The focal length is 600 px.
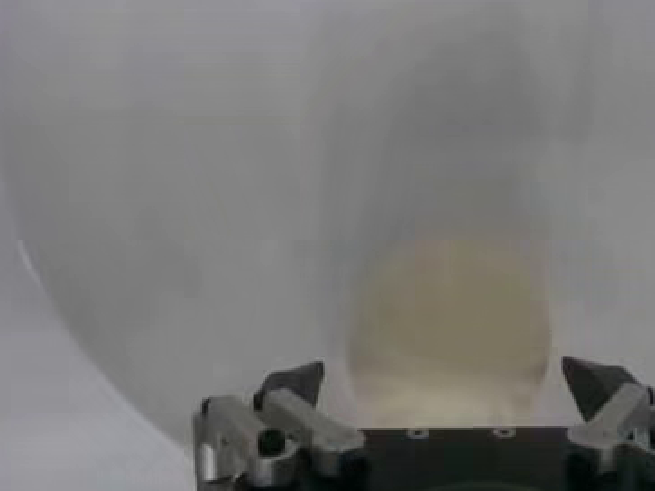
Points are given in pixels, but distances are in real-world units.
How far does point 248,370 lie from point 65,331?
0.070 m

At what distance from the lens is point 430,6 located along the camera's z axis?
0.223 meters

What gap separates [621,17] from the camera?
222 millimetres

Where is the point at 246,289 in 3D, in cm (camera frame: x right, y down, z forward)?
(-3.0, 1.7, 23.8)

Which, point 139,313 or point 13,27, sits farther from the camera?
point 139,313

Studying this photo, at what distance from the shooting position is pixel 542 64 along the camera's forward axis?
0.226m

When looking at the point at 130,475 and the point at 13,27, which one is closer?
the point at 13,27

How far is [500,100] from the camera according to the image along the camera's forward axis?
229mm

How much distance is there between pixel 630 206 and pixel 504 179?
2.20 inches

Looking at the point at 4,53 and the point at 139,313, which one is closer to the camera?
the point at 4,53

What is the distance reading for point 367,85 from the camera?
229 mm

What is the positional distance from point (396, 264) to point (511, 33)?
0.102 meters

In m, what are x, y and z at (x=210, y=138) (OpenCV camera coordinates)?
(-0.042, -0.040, 0.230)

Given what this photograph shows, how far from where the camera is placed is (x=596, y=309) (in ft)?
0.785

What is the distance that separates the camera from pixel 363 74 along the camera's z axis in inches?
8.97

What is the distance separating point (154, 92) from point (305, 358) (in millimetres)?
115

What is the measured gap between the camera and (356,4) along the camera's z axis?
0.734 ft

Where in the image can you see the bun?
[450,314]
